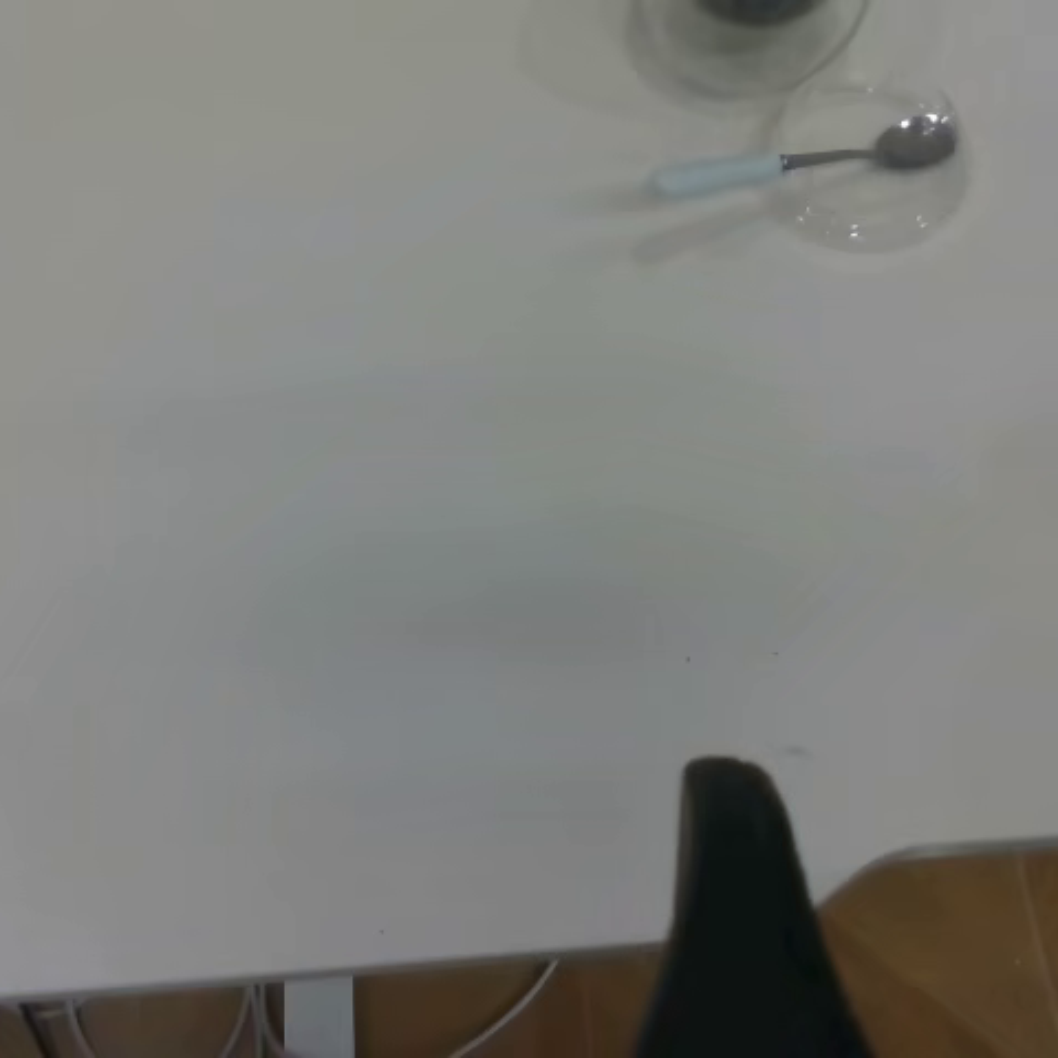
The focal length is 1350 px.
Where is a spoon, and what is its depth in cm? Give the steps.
Position in the image: (920, 142)
Edges: (659, 194), (955, 134)
Size in pixels = sqrt((955 - 659)**2 + (194 - 134)**2) = 302 px
Physical size ~ 12.9 cm
Depth = focal length * physical size / size in pixels = 1350 * 12.9 / 302 = 57.7 cm
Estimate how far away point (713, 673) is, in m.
0.489
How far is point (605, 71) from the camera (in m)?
0.610
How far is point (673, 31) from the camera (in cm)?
61.6
